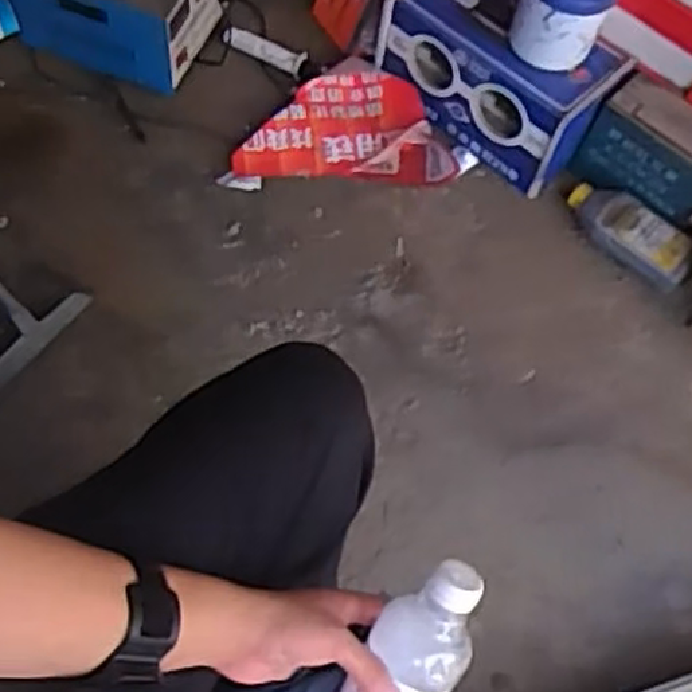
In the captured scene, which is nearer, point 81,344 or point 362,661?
point 362,661

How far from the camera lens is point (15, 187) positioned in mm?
1387

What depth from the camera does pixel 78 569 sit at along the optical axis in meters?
0.536

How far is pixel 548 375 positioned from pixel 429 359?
165 millimetres

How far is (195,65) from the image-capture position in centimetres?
154.1

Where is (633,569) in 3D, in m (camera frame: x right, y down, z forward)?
(0.350, 0.273, 1.268)

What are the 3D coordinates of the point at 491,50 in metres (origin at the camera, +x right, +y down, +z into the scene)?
(0.203, -0.418, 1.383)

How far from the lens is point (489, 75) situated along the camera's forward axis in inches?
54.53

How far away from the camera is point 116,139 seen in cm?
145.2

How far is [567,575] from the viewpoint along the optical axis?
1262mm

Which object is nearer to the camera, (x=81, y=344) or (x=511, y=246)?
(x=81, y=344)

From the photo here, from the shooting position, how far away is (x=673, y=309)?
1.420 m

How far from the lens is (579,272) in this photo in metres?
1.441

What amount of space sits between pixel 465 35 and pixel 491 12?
5.7 centimetres

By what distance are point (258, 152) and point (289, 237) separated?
0.157 m

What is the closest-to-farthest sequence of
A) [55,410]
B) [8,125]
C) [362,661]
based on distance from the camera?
[362,661] → [55,410] → [8,125]

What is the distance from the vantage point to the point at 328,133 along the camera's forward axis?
1500mm

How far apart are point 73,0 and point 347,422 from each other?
37.33 inches

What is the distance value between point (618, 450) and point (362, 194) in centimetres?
50.5

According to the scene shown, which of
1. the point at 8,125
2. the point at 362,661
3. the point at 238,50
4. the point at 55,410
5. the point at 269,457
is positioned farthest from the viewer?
the point at 238,50

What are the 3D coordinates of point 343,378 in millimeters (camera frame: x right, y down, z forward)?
(-3, 24, 749)

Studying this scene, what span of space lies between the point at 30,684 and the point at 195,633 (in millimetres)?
106
